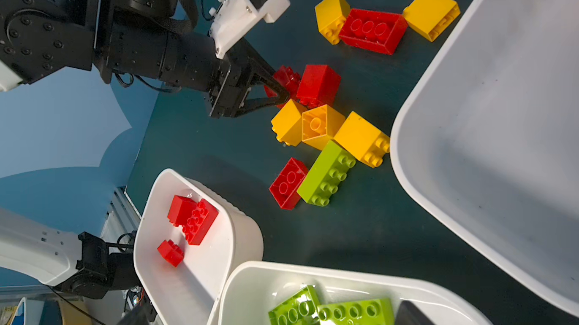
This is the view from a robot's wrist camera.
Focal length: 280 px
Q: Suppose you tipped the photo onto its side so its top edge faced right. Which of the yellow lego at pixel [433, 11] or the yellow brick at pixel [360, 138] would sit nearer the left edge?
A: The yellow brick.
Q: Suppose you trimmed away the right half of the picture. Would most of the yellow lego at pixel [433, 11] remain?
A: No.
